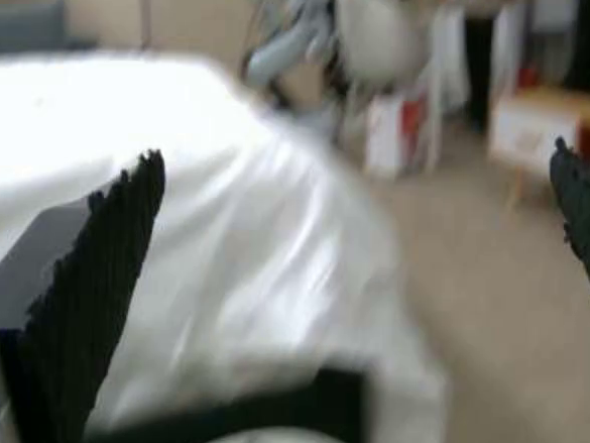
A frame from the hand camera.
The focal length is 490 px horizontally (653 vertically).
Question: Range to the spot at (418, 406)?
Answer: From where the picture was taken, the spot at (418, 406) is about 63.0cm away.

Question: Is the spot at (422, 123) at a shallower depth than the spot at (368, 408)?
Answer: No

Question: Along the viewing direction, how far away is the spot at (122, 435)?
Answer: In camera coordinates, the spot at (122, 435) has a depth of 50.5cm.

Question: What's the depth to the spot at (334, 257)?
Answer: The spot at (334, 257) is at a depth of 50.1cm.

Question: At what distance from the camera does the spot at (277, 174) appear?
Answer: From the viewpoint of this photo, the spot at (277, 174) is 52.2cm away.

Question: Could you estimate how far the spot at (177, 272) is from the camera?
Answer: From where the picture was taken, the spot at (177, 272) is about 49.9cm away.

